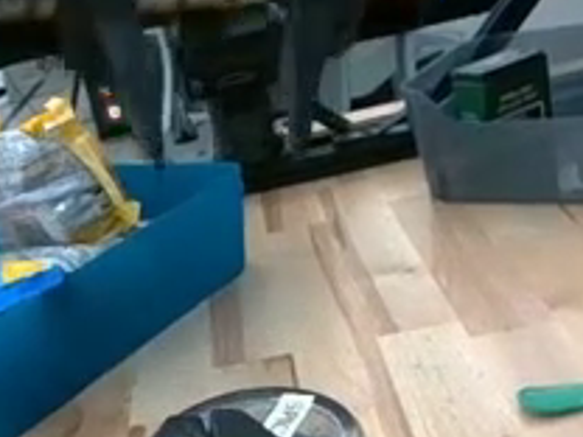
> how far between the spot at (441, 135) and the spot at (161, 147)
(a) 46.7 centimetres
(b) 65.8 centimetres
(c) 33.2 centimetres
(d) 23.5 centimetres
(c)
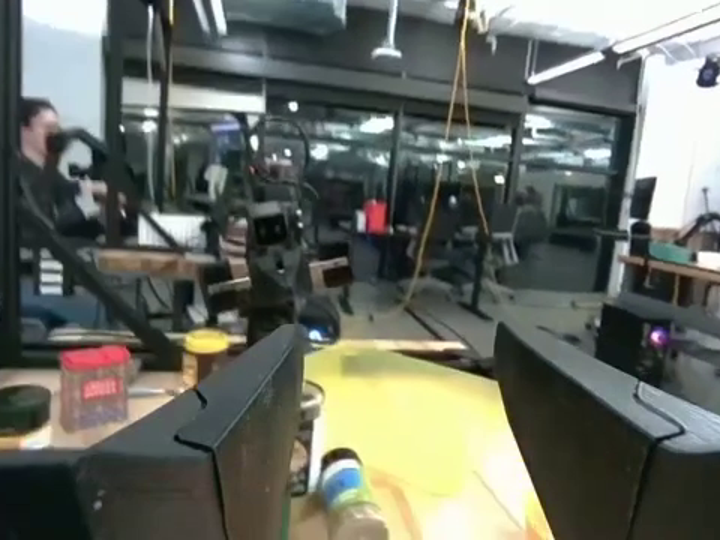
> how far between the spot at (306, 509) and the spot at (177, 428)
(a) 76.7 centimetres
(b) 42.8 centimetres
(b)
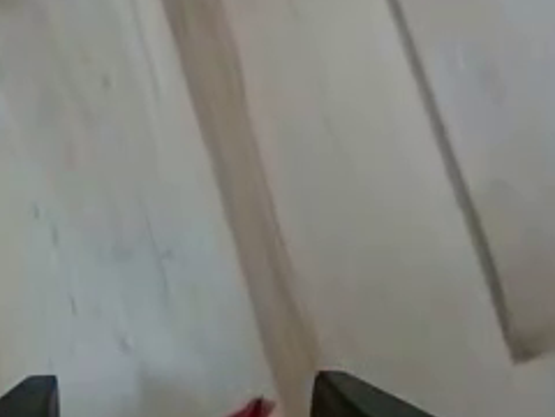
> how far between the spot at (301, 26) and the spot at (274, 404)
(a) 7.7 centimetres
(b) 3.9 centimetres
(a)
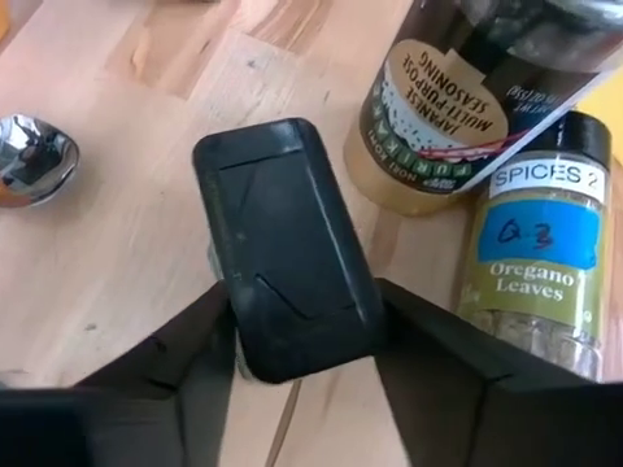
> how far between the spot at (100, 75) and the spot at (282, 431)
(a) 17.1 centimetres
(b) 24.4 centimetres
(a)
